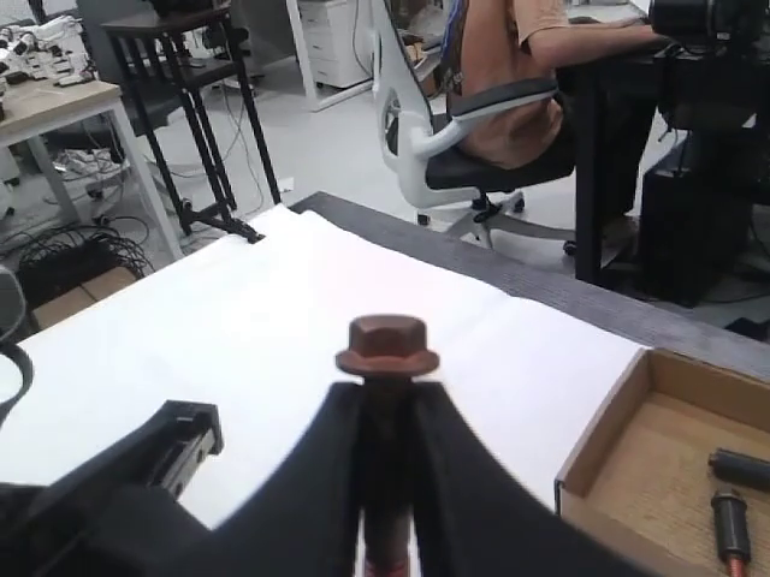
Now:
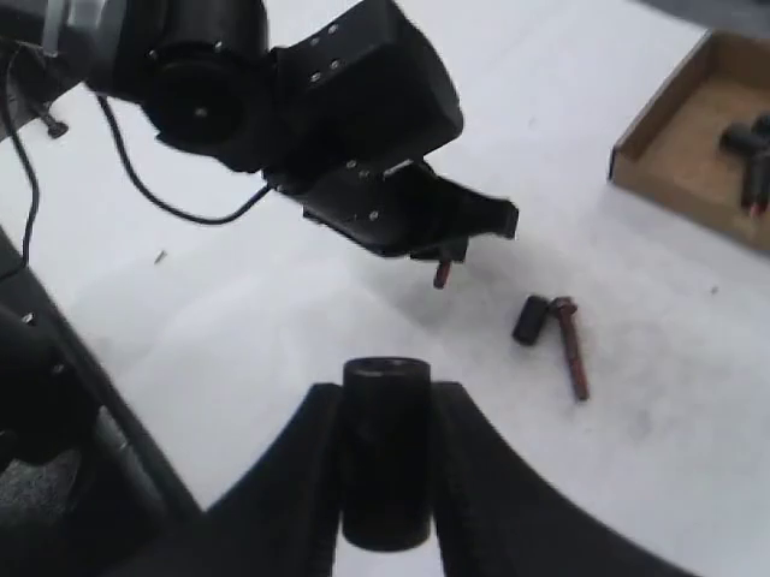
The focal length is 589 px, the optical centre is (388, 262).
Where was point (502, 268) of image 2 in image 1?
out of view
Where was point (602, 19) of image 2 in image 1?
[533, 325]
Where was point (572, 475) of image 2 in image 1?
out of view
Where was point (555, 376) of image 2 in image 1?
out of view
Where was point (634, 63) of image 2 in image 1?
[570, 372]
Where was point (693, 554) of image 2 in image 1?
out of view
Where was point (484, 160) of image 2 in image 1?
hidden
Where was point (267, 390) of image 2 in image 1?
out of view
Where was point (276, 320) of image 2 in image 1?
out of view
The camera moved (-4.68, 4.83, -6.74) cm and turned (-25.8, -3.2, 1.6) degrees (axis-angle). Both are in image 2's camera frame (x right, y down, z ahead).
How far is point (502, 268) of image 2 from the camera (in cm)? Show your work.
Match in image 1: out of view, so can't triangulate
Estimated depth ≈ 48.3 cm
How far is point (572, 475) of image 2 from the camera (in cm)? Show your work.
Match in image 1: out of view, so can't triangulate
Estimated depth ≈ 39.3 cm
